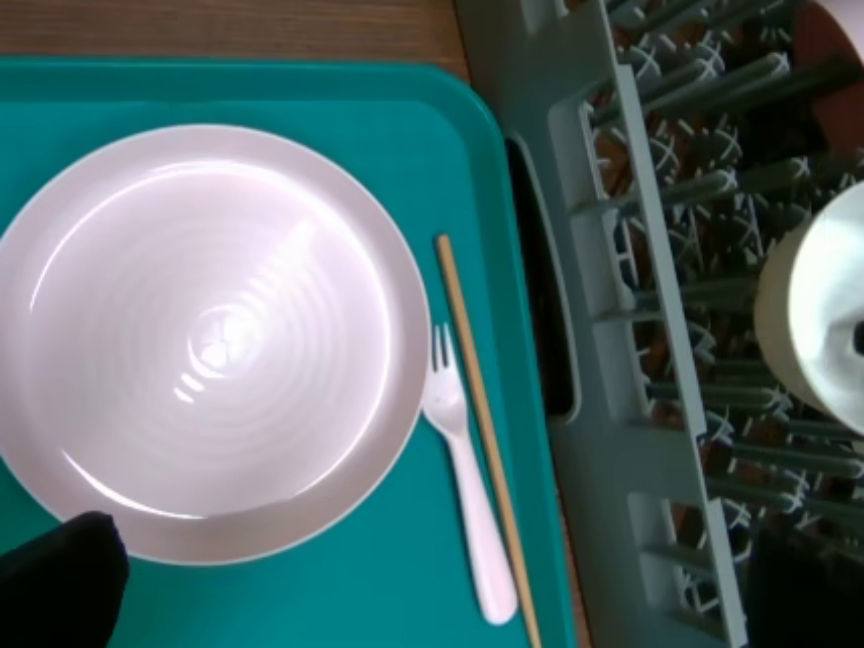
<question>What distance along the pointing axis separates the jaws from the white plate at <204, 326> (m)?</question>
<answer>0.188 meters</answer>
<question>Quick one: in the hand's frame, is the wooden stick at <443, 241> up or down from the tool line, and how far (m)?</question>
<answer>Down: 0.042 meters</answer>
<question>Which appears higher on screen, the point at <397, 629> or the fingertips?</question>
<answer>The fingertips</answer>
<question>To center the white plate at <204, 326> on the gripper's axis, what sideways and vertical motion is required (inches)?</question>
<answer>Left: 4.1 inches / down: 2.3 inches</answer>
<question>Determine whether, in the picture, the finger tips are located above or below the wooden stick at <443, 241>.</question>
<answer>Below</answer>
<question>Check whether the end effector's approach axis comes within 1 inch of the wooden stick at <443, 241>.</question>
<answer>No</answer>
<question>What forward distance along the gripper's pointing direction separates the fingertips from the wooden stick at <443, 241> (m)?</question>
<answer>0.249 meters</answer>
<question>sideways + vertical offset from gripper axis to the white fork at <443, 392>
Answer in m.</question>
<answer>Right: 0.003 meters / down: 0.107 meters</answer>
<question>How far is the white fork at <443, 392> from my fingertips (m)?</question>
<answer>0.235 meters</answer>
